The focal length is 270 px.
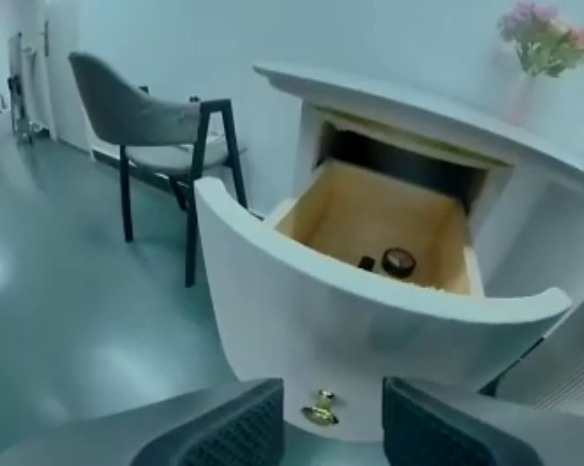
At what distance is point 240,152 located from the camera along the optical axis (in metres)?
1.15

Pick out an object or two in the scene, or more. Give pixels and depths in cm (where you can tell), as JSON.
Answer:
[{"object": "chair", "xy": [154, 140], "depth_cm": 72.3}, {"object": "small brass knob", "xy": [323, 412]}]

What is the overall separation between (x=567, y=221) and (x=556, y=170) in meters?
0.70

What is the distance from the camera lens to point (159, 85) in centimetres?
123.9

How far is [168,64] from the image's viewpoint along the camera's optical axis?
1.15 metres

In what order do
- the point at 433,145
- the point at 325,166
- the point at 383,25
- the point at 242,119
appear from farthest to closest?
the point at 242,119 > the point at 383,25 > the point at 325,166 > the point at 433,145

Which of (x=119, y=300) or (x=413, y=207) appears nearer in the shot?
(x=413, y=207)

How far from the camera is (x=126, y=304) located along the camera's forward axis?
3.095 feet

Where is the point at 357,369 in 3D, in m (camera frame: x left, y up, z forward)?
(-0.038, -0.083, 0.146)

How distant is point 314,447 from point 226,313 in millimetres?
693

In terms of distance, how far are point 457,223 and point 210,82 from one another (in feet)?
3.74

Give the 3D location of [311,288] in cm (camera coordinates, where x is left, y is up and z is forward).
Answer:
(-0.9, -2.6, 12.3)

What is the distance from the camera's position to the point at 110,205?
58.29 inches

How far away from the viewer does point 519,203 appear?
2.125ft

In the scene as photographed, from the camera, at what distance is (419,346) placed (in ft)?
0.39

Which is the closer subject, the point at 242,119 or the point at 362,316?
the point at 362,316

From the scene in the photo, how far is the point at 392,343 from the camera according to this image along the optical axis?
12.2 centimetres

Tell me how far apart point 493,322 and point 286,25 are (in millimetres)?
1054
